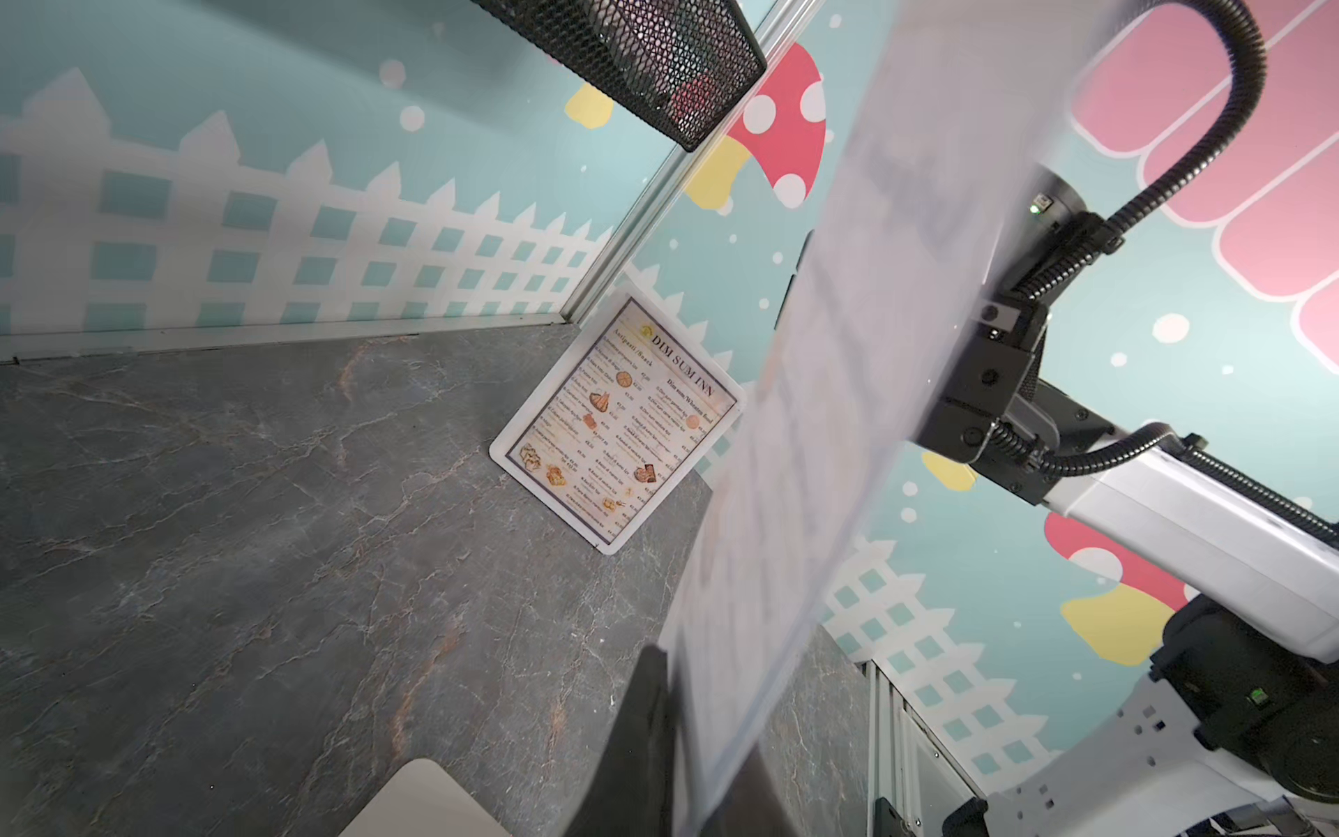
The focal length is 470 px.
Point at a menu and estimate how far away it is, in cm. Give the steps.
Pixel: (639, 405)
Endpoints: (553, 497), (684, 349)
Size in the image = √((684 - 553)² + (497 - 349)²) = 198 px
Real size ≈ 19.5 cm
Depth = focal length × real size / size in the image = 470 × 19.5 / 198 = 46.3 cm
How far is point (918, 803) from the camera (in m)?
0.584
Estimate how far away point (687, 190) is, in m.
0.727
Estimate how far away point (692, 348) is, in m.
0.455
